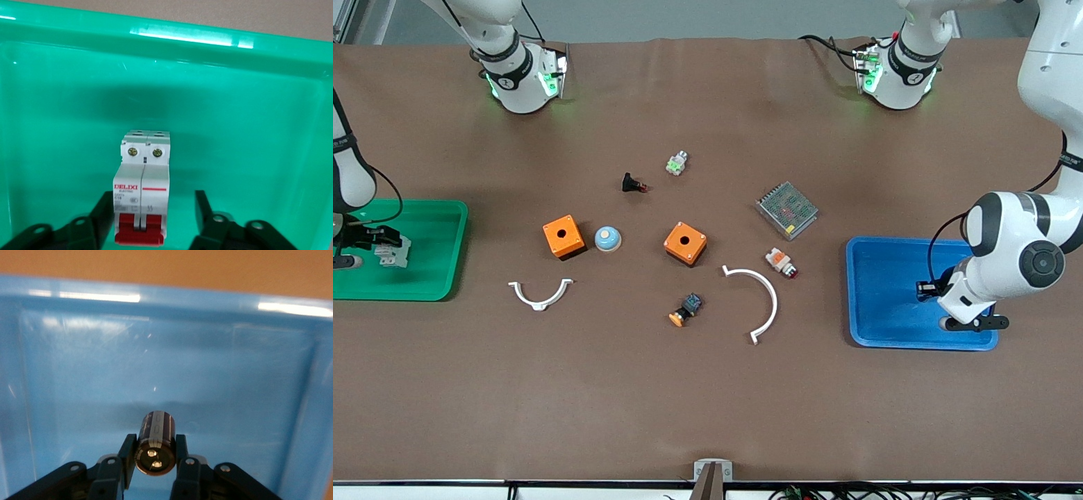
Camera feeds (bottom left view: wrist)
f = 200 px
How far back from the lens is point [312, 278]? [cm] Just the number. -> 17.5
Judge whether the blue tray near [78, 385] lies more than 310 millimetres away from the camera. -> No.
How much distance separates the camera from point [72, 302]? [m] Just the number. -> 0.171
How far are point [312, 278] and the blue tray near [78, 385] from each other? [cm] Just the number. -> 23.5
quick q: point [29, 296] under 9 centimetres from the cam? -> No.
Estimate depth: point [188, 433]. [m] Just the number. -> 0.214
